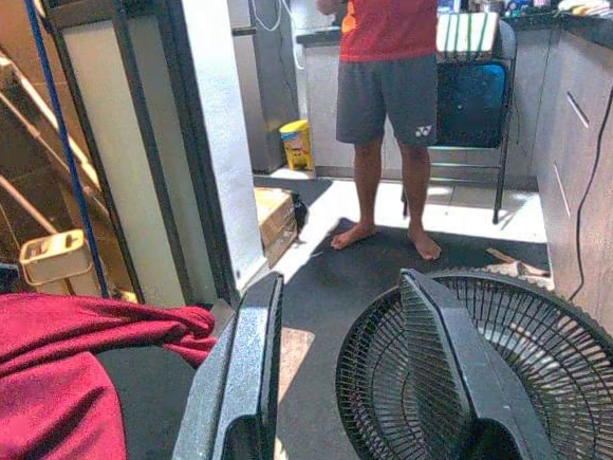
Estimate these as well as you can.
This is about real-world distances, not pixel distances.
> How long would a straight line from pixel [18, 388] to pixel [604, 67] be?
About 45.7 inches apart.
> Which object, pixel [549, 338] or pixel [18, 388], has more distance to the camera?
It's pixel [549, 338].
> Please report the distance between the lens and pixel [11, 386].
I'd estimate 9.1 inches.
